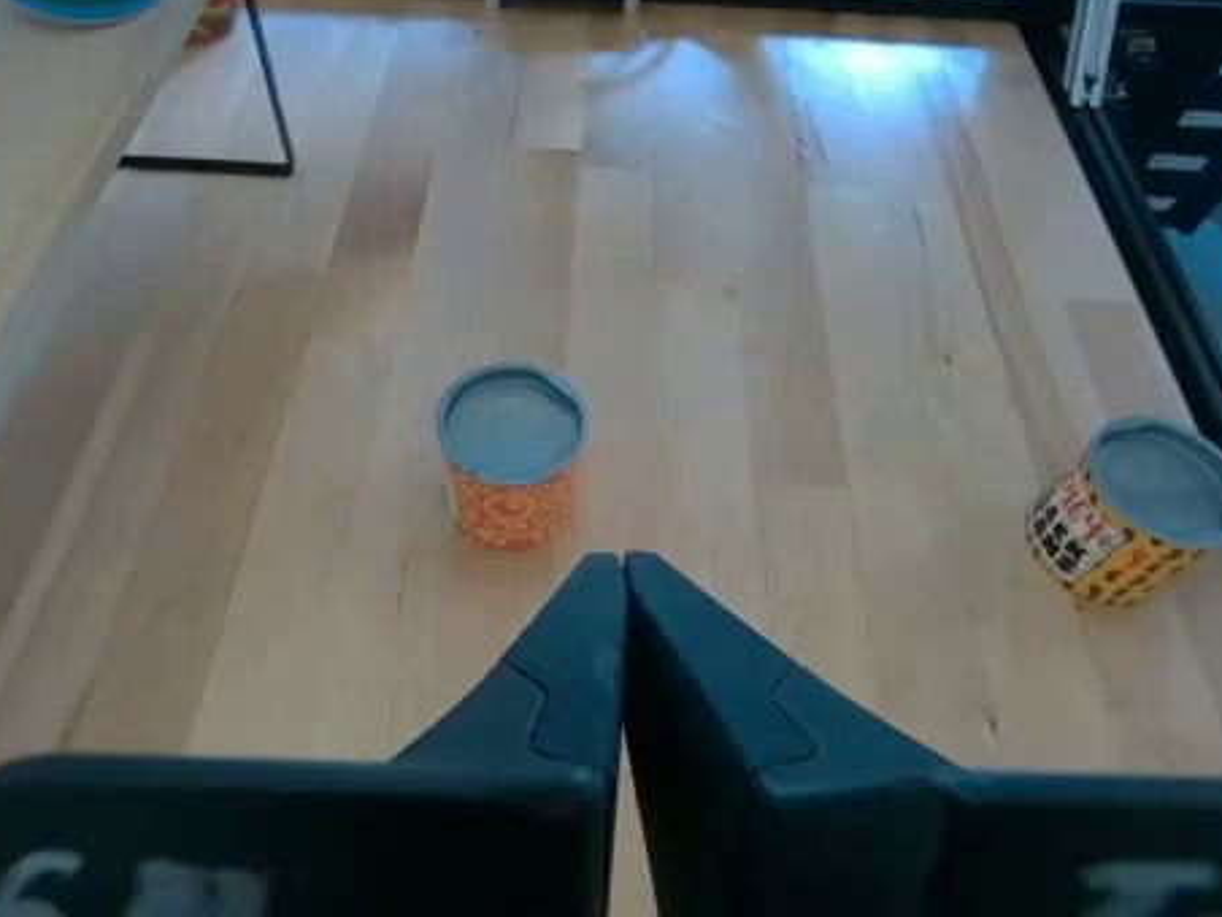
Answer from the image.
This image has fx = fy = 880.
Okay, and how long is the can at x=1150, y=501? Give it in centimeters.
8.6 cm
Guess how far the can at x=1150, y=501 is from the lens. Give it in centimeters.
36.4 cm
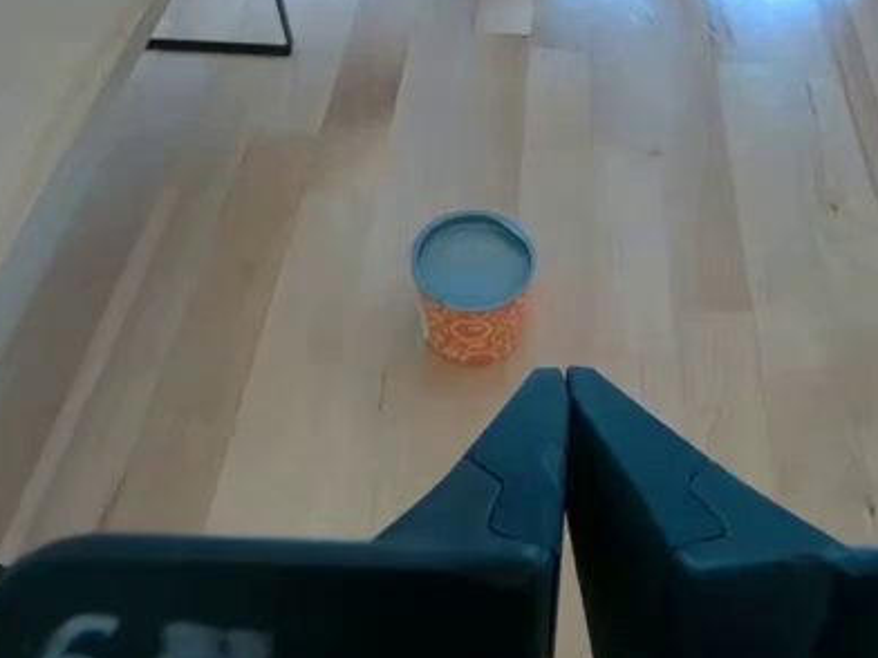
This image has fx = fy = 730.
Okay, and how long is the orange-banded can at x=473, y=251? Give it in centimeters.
8.3 cm
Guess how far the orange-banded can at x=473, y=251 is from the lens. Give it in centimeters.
38.8 cm
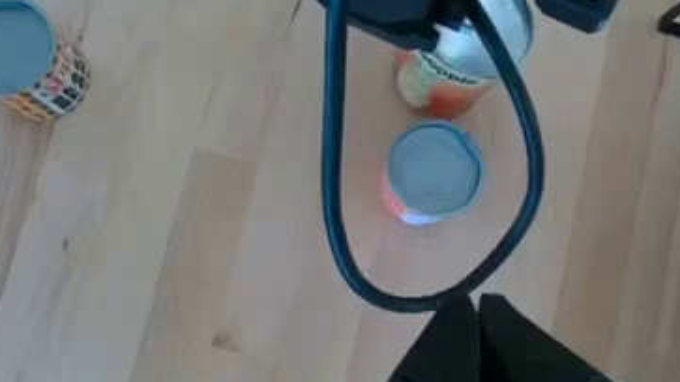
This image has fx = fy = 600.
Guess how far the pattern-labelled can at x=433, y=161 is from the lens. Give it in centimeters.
39.6 cm
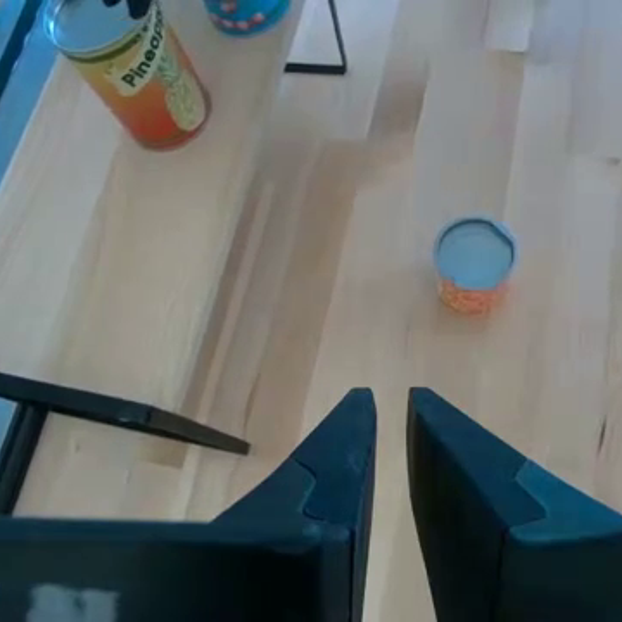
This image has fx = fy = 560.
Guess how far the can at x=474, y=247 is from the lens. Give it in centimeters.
45.1 cm
